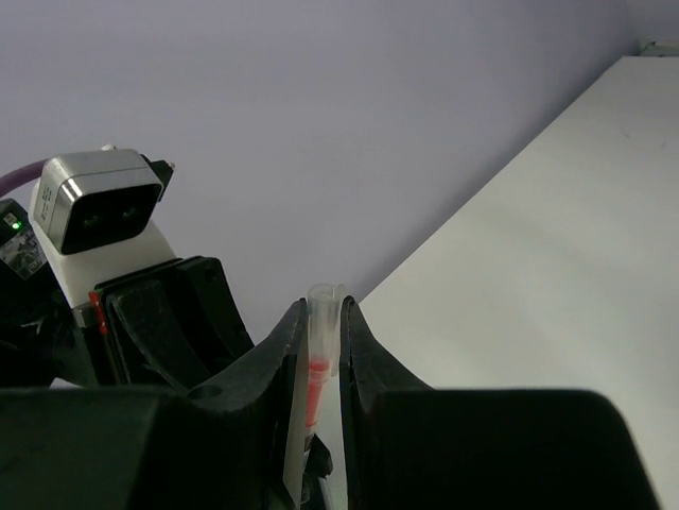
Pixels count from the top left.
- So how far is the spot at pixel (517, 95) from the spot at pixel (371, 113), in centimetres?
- 22.7 cm
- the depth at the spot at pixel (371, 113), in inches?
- 22.5 in
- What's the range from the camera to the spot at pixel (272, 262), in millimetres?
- 637 mm
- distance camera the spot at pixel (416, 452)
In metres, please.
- 0.031 m
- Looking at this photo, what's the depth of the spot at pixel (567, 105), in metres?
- 0.645 m
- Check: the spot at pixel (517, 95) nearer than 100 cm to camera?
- yes
